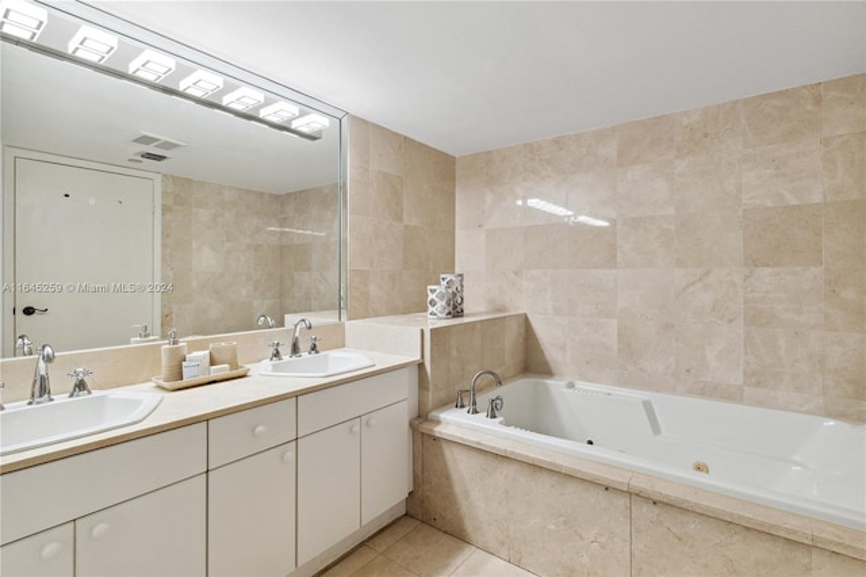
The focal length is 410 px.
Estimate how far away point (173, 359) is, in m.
1.705
